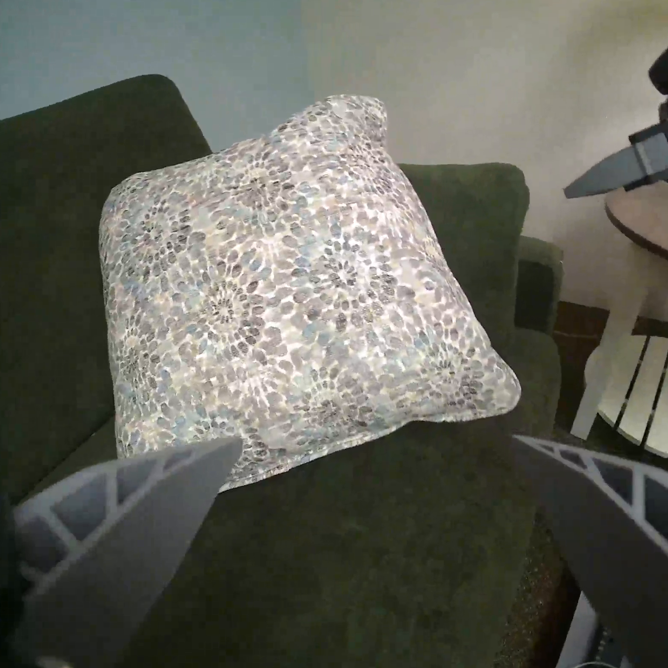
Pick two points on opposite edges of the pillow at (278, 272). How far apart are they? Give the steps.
Physical span ≈ 34.3 cm
Endpoints: (242, 141), (328, 453)
Span in the image = sqrt((328 - 242)^2 + (453 - 141)^2) = 324 px
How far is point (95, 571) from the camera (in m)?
0.061
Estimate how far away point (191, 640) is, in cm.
32.5
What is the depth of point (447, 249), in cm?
54.5
